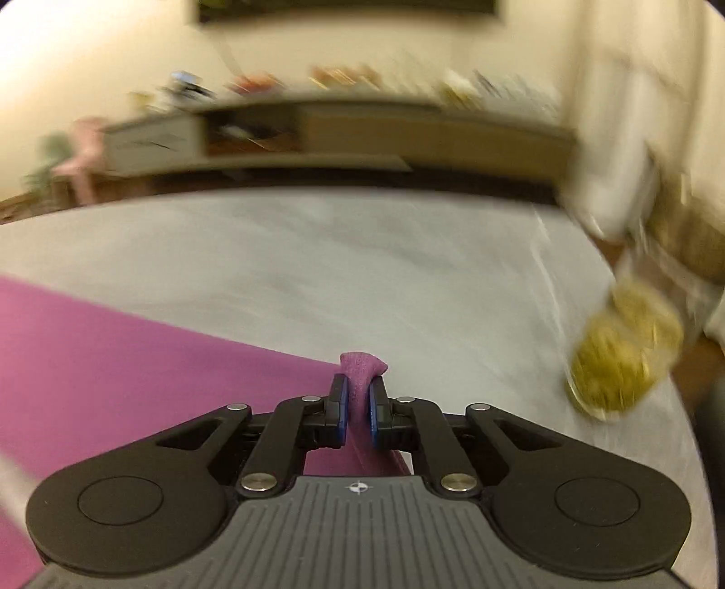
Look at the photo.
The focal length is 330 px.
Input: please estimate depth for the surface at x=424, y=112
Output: approx. 1.111 meters
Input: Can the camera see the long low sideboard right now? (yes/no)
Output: yes
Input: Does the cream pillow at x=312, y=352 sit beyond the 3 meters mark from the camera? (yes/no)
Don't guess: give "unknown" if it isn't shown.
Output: unknown
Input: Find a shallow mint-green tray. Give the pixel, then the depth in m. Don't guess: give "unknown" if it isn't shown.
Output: unknown
